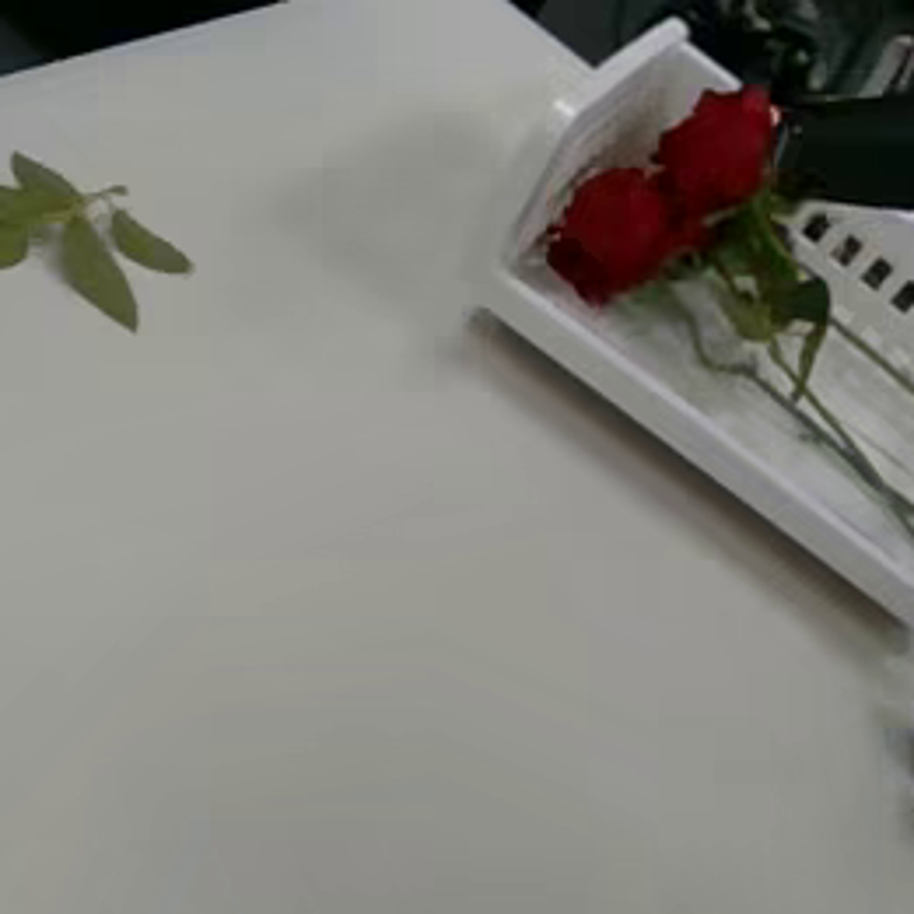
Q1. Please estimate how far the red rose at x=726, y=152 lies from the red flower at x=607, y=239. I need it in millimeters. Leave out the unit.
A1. 83

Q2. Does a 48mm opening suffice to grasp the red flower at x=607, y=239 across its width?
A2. no

